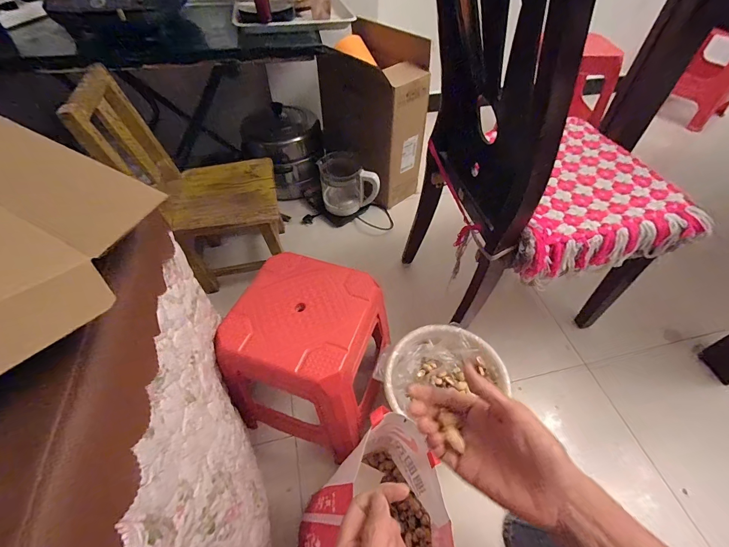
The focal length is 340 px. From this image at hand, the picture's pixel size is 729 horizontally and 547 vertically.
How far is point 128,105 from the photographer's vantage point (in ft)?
2.85

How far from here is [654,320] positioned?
4.951 ft

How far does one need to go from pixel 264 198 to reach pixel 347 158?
15.79 inches

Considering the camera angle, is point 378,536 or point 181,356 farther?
point 181,356

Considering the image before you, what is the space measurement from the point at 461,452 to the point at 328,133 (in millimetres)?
1323

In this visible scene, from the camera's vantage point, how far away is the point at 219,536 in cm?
43.9

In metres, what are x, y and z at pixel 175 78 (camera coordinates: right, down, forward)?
(-0.746, -0.769, 1.348)

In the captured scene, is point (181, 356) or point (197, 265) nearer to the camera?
point (181, 356)

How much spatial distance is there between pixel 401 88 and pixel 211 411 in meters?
1.03

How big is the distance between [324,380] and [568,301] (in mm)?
851

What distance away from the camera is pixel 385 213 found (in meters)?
1.35

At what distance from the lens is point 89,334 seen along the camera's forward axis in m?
0.26

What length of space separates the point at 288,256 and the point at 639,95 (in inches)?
56.13

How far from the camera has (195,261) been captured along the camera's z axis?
3.408 ft

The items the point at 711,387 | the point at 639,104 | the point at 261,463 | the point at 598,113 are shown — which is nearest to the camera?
the point at 261,463

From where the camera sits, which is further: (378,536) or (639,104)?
(639,104)

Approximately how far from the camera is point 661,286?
146.0 cm

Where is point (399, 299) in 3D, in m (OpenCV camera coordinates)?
(0.134, 0.098, 1.279)

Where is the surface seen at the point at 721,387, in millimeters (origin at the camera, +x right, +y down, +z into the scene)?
(1023, 325, 962)

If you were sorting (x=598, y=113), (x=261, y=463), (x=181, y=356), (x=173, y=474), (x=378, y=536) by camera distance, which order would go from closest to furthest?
(x=378, y=536), (x=173, y=474), (x=181, y=356), (x=261, y=463), (x=598, y=113)

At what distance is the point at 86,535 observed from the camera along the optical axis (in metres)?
0.21

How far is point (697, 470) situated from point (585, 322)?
634mm

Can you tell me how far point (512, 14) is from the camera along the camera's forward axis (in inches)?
17.17
